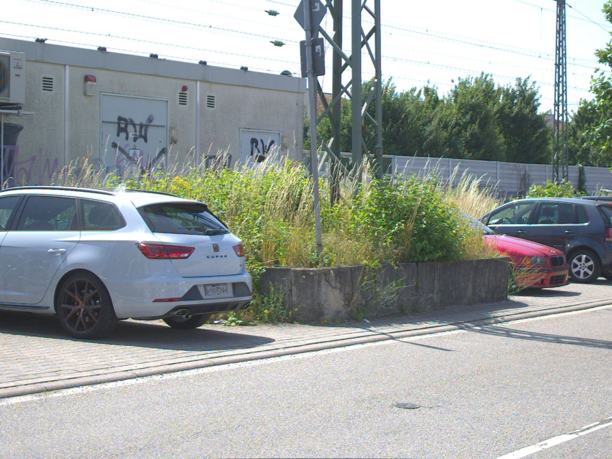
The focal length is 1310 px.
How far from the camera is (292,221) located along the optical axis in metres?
16.6

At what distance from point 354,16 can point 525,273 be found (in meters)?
4.32

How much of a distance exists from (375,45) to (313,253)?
11.7 ft

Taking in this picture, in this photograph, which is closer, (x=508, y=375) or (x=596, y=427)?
(x=596, y=427)

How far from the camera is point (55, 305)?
12730 mm

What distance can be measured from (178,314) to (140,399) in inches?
98.3

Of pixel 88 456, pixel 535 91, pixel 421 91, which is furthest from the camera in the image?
pixel 535 91

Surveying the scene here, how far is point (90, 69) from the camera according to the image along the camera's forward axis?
2017cm

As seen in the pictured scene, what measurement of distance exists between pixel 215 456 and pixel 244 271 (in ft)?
17.4

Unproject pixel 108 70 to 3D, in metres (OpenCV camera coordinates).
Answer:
(-3.09, -2.47, 20.44)

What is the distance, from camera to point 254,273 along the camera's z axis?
13138mm

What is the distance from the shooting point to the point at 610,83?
107 feet

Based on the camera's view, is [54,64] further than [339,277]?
Yes

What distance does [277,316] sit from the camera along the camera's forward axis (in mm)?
14245

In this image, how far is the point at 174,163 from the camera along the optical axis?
21795mm

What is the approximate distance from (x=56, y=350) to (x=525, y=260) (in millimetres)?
9675

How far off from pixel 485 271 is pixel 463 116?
56.3m

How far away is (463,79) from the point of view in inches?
2978

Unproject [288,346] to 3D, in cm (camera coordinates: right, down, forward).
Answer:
(-17, 113, 1270)

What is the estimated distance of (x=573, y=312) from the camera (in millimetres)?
17662

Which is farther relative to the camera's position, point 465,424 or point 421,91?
point 421,91

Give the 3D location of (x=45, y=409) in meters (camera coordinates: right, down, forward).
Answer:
(-1.81, 1.24, 9.12)

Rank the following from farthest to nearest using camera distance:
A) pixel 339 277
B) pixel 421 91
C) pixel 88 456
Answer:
pixel 421 91, pixel 339 277, pixel 88 456
